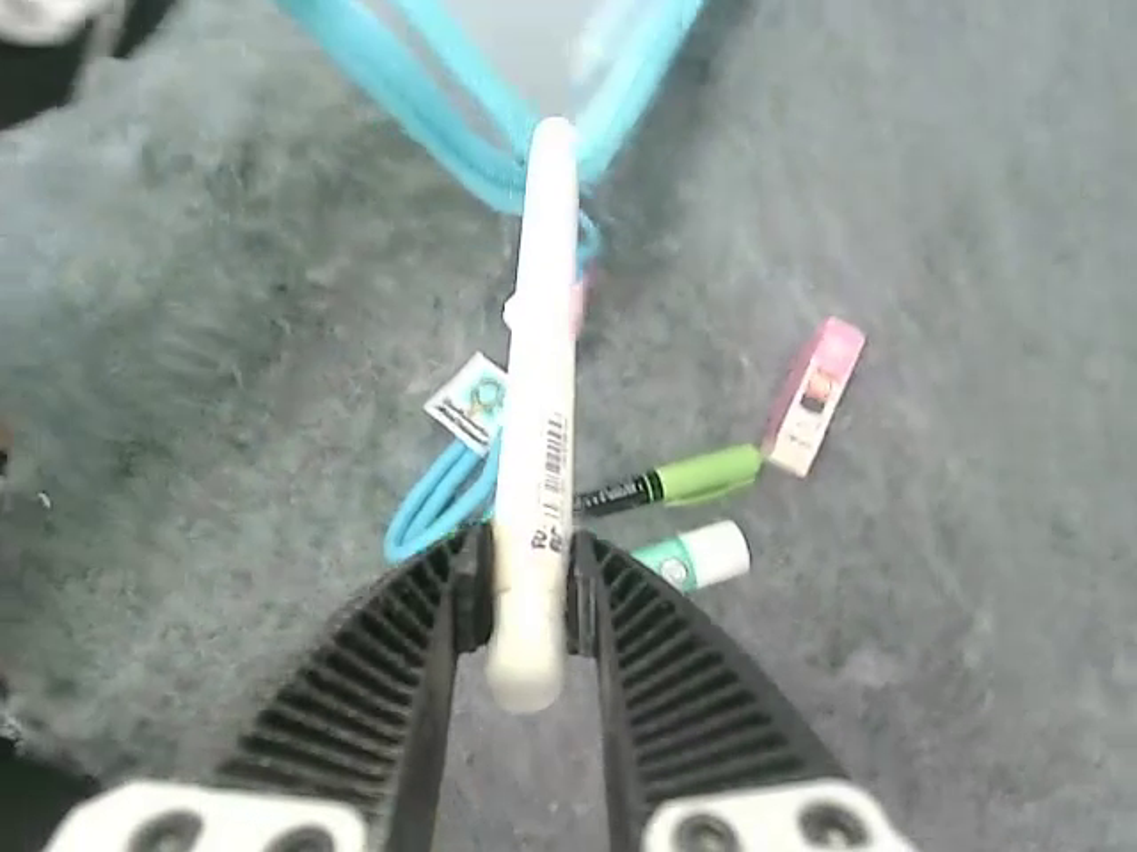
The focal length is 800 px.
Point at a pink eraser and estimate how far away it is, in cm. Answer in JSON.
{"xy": [814, 386], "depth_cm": 30.6}
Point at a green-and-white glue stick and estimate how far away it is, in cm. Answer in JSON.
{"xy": [707, 554], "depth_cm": 28.4}
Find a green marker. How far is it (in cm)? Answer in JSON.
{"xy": [704, 478], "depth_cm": 29.5}
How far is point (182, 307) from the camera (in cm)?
28.3
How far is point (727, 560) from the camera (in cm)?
28.5
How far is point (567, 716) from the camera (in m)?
0.288
